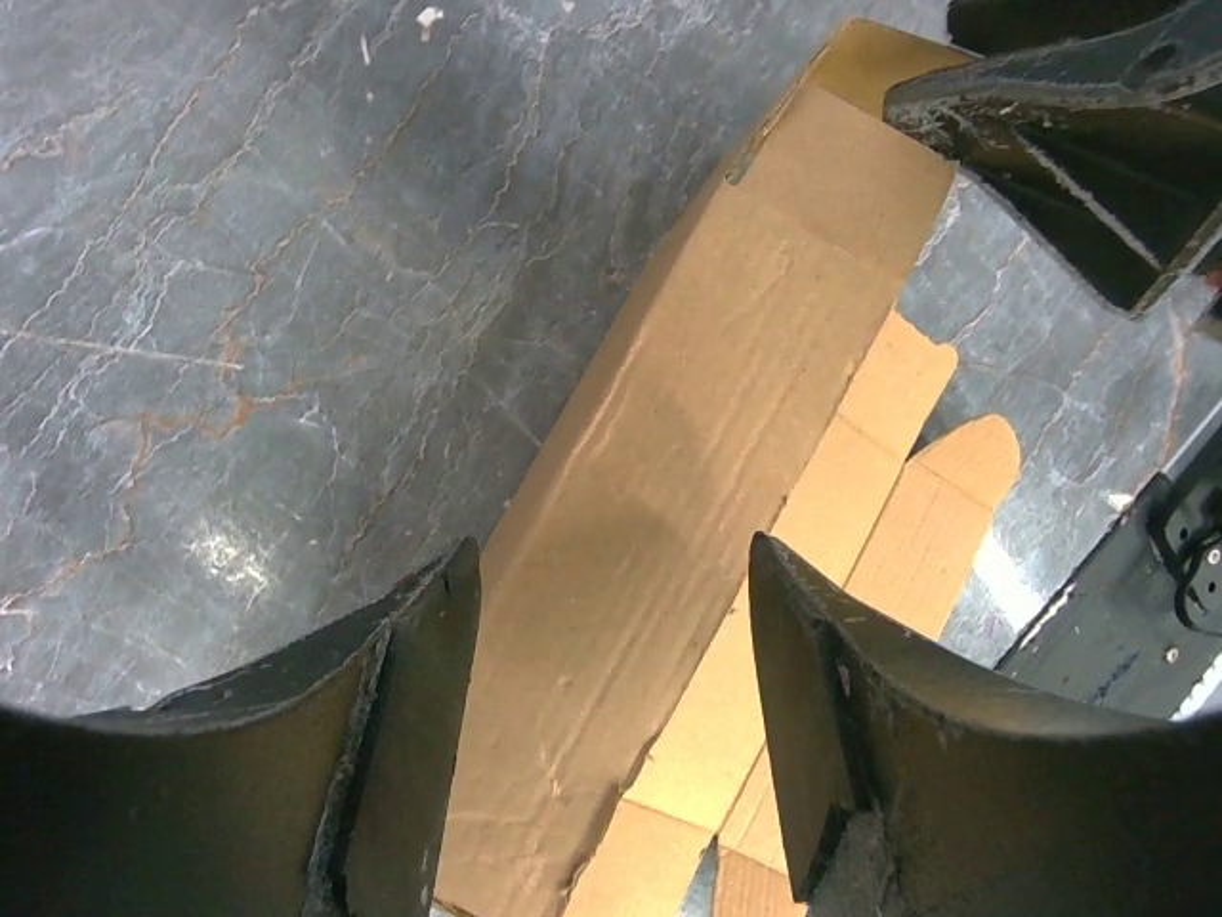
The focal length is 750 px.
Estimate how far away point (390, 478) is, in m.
0.241
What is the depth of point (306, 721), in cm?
6.8
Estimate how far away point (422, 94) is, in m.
0.232
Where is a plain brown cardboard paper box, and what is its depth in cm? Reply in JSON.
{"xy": [697, 415], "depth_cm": 17.3}
